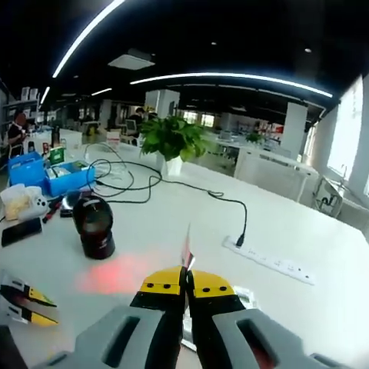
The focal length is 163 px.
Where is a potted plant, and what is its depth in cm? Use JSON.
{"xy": [175, 142], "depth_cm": 72.2}
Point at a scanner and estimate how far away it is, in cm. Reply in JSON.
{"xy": [93, 227], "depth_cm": 27.6}
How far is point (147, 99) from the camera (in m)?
4.80
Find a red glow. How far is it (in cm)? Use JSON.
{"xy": [118, 275], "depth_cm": 27.7}
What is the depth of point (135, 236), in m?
0.40
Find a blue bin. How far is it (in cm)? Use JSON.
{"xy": [53, 170], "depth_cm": 47.6}
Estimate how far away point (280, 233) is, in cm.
50.6
